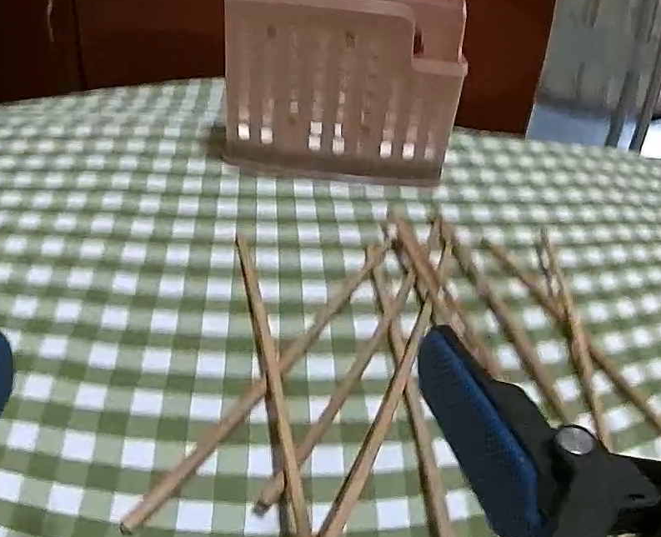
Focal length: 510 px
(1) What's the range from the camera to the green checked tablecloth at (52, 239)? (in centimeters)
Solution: roughly 31.2 centimeters
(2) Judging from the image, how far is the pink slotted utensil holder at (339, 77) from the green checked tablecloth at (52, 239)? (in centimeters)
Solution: roughly 23.4 centimeters
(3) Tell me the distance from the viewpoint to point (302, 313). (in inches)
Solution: roughly 11.8 inches
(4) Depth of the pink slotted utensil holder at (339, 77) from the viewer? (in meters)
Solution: roughly 0.352 meters
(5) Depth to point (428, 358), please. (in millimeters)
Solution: roughly 118 millimeters
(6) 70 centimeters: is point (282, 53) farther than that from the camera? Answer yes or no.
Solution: no
